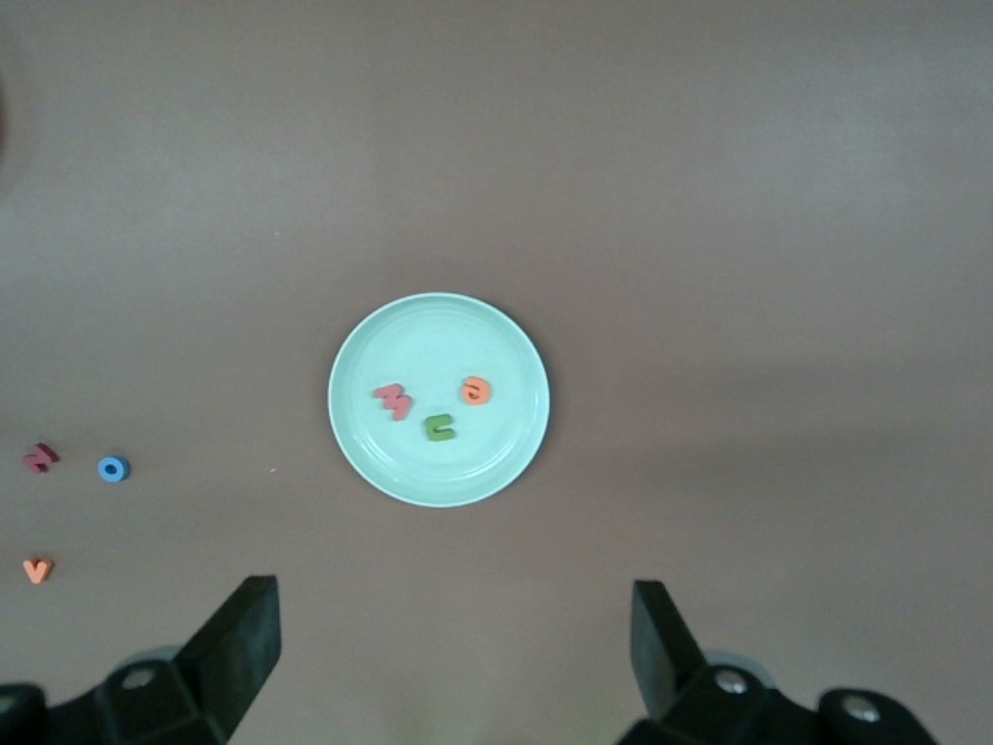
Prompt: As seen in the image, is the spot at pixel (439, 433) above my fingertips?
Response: Yes.

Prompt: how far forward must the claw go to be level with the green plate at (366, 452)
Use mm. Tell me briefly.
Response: Approx. 395 millimeters.

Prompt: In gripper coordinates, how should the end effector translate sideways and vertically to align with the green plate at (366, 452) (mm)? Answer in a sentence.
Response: Shift 110 millimeters to the left and 59 millimeters down.

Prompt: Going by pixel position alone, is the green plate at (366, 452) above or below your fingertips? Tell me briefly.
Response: In the photo, the green plate at (366, 452) is above the fingertips.

